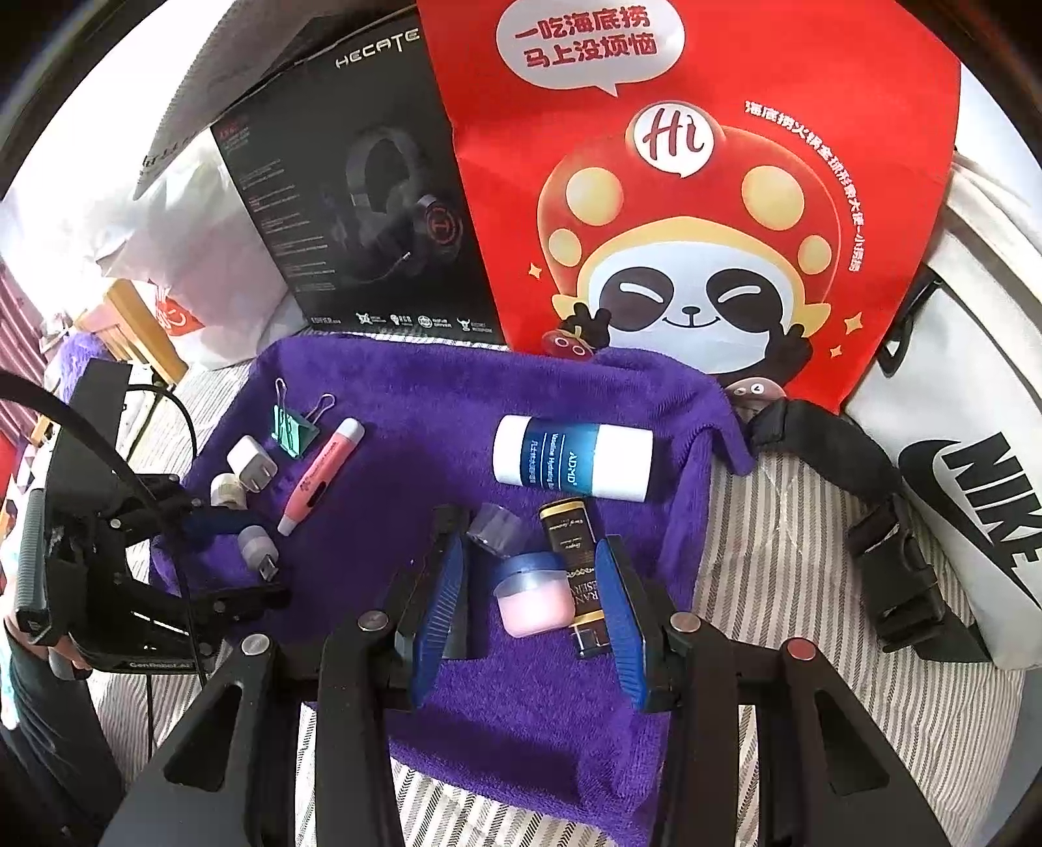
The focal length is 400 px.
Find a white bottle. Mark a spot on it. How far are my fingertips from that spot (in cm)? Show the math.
Where the fingertips would meet: at (532, 552), depth: about 12.9 cm
White bottle: at (602, 460), depth: about 17.9 cm
Forward = object depth - fingertip depth = 17.9 - 12.9 = 5.0 cm
Right of the fingertips: about 3.2 cm
Down from the fingertips: about -2.8 cm
Total distance = sqrt(forward^2 + right^2 + down^2) = sqrt(5.0^2 + 3.2^2 + (-2.8)^2) = 6.6 cm
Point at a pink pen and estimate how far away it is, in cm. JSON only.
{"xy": [349, 433], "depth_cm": 23.9}
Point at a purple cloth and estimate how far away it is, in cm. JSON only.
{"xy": [537, 728], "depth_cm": 14.4}
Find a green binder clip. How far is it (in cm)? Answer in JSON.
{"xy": [294, 430], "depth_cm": 24.3}
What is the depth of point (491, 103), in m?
0.128
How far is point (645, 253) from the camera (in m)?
0.165
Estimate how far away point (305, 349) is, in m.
0.273
